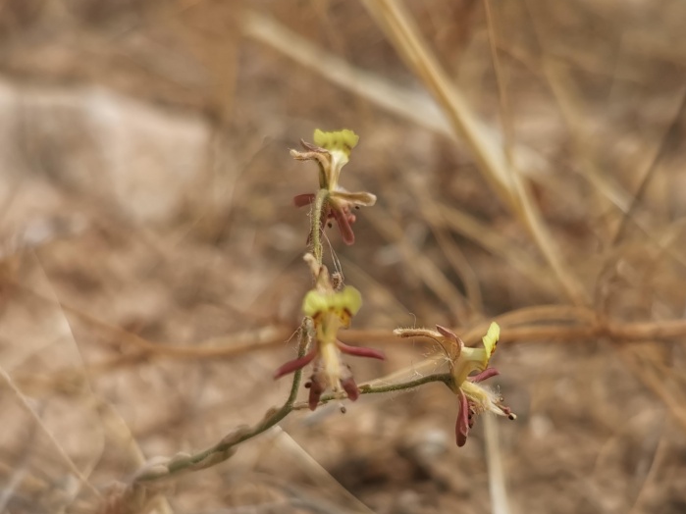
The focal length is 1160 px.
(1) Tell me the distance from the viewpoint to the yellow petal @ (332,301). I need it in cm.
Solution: 11 cm.
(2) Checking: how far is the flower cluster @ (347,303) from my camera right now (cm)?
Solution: Depth: 11 cm.
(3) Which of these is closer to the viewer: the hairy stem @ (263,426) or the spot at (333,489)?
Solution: The hairy stem @ (263,426) is the nearer one.
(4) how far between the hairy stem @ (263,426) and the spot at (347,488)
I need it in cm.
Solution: approx 6 cm
